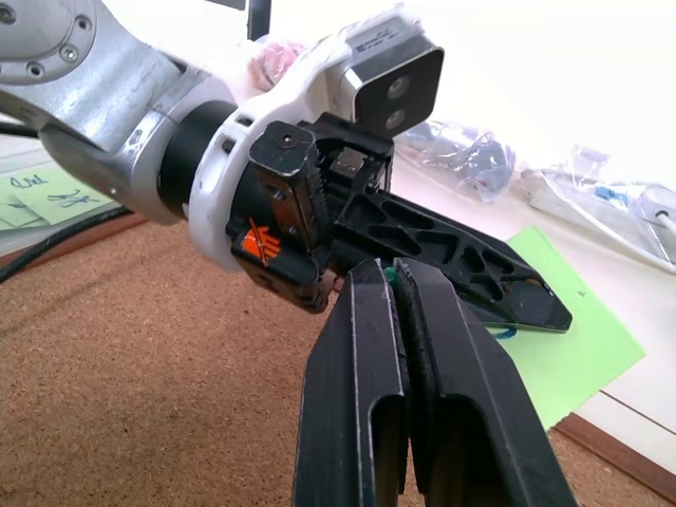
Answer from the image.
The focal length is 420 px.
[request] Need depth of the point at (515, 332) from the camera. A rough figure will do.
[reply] 0.13 meters.
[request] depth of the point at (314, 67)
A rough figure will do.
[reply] 0.14 meters.
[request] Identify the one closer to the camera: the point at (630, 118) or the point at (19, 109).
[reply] The point at (19, 109).
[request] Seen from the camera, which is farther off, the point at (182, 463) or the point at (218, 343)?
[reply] The point at (218, 343).
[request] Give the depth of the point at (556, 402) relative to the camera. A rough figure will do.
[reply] 0.12 meters.
